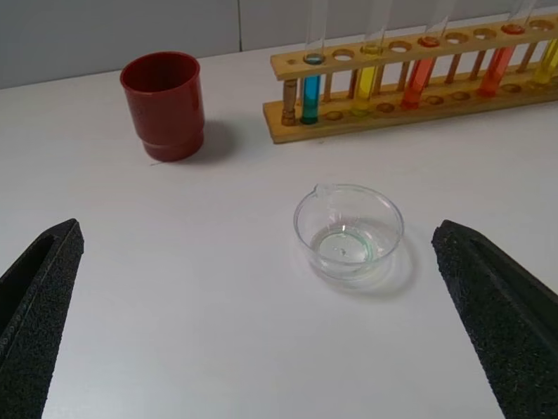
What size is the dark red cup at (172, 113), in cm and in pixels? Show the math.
Actual span ≈ 11.6 cm
Endpoints: (153, 53), (186, 157)
Span in pixels = sqrt((186 - 153)^2 + (157 - 53)^2) = 109 px
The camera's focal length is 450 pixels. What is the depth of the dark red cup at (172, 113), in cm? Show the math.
Depth = focal length * actual span / span in pixels = 450 * 11.6 / 109 = 47.9 cm
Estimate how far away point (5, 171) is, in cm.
51.6
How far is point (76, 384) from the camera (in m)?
0.350
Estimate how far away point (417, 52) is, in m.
0.443
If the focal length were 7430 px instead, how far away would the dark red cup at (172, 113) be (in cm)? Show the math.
Depth = focal length * actual span / span in pixels = 7430 * 11.6 / 109 = 790.7 cm
